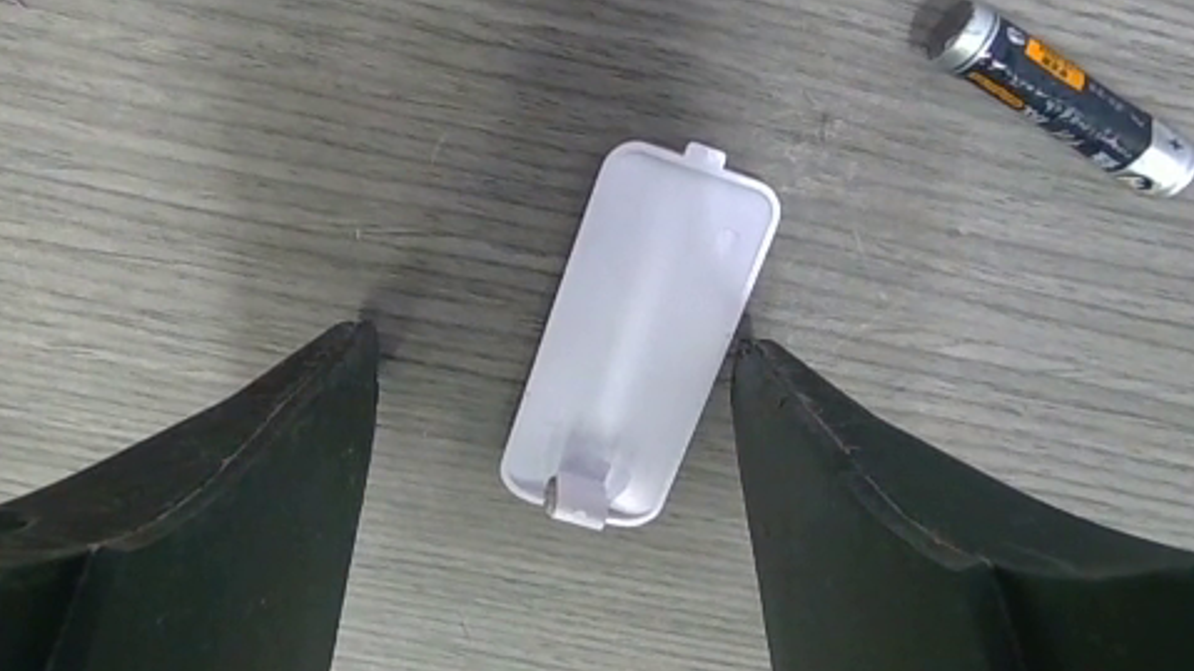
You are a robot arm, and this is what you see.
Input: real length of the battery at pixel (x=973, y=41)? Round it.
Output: 0.04 metres
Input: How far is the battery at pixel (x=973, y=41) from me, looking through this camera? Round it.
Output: 0.13 metres
